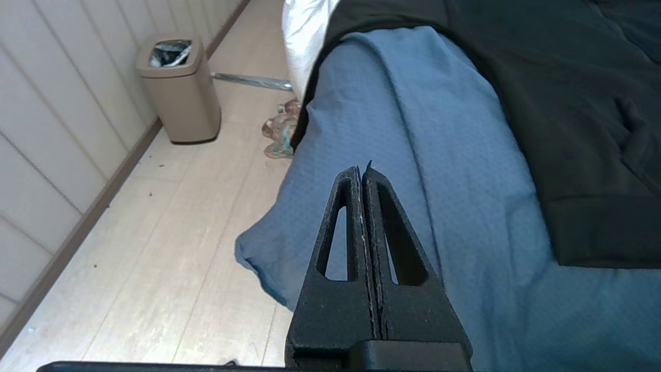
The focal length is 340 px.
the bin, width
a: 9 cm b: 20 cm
b
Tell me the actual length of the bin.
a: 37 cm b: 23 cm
a
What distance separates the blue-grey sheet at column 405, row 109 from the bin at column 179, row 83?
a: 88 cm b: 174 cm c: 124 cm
a
